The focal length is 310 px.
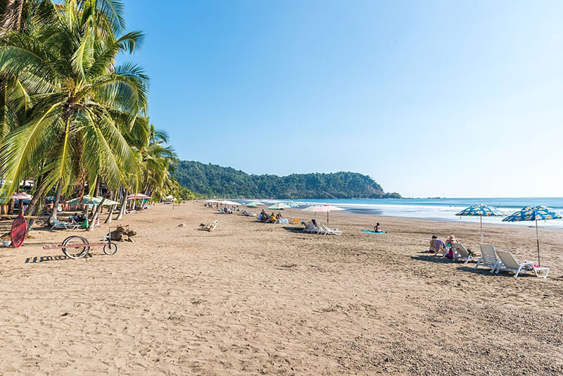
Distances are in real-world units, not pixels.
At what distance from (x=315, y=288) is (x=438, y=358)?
303 cm

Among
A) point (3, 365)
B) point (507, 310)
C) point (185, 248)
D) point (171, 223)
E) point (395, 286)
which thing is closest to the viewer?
point (3, 365)

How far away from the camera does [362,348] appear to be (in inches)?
154

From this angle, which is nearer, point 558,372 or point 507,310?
point 558,372

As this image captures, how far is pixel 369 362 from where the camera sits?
359 centimetres

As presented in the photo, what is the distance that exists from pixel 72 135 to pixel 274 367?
9898 mm

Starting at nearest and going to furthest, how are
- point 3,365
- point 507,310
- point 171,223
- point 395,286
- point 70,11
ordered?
point 3,365 → point 507,310 → point 395,286 → point 70,11 → point 171,223

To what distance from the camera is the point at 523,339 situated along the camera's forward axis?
4223 millimetres

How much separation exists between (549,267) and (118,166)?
44.5ft

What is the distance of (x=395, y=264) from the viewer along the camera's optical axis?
362 inches

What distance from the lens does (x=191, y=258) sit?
912 cm

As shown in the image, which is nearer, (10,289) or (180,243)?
(10,289)

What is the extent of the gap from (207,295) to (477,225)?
26.5 metres

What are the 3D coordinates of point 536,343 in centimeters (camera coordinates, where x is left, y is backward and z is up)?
(-342, -412, -208)

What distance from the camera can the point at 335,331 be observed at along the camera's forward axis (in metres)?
4.39

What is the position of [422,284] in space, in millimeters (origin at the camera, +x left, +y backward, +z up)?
(-3190, -6957, -2187)

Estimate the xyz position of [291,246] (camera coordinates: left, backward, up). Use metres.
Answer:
(-0.39, -12.48, -2.36)

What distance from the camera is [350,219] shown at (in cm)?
3288

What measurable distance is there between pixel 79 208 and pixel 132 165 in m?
28.0

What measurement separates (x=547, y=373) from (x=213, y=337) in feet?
12.8

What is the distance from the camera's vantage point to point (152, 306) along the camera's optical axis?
5113 mm

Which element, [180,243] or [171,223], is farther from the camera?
[171,223]

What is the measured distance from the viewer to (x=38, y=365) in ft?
10.7
